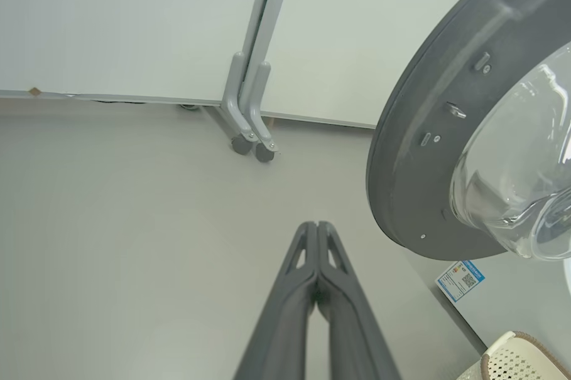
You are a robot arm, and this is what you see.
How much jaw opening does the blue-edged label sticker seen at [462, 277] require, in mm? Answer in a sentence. The width of the blue-edged label sticker seen at [462, 277] is 71mm.
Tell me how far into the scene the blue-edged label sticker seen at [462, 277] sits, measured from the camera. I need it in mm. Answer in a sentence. Seen from the camera, the blue-edged label sticker seen at [462, 277] lies at a depth of 748mm.
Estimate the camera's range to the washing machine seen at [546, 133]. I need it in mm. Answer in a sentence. The distance between the lens and the washing machine seen at [546, 133] is 291mm.
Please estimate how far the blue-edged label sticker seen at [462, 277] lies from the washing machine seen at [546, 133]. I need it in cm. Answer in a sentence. The 3D distance between the blue-edged label sticker seen at [462, 277] and the washing machine seen at [546, 133] comes to 53.7cm.
